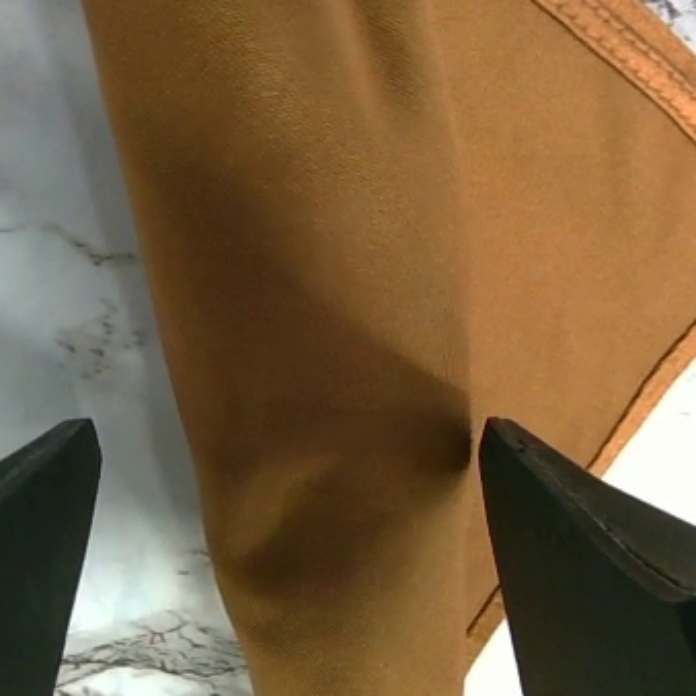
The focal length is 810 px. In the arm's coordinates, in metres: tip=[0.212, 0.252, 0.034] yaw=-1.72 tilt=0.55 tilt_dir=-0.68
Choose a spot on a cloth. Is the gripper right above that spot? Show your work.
Cloth: at (444, 196)
Where the gripper would land: (286, 441)
Error right in the picture ≈ 0.028 m
Error up in the picture ≈ 0.044 m
Picture right, in the arm's axes = (cos(yaw), sin(yaw)) = (cos(-1.72), sin(-1.72)) = (-0.149, -0.989)
Picture up, in the arm's axes = (-sin(yaw), cos(yaw)) = (0.989, -0.149)
Move = error right × picture right + error up × picture up = 0.028 × (-0.149, -0.989) + 0.044 × (0.989, -0.149) = (0.039, -0.034) m
New position = tip + move = (0.212, 0.252) + (0.039, -0.034) = (0.251, 0.218) m
Distance to move = √(0.039² + (-0.034)²) = 0.052 m
Lined up (within 0.02 m)? 0.052 ≥ 0.02, so no
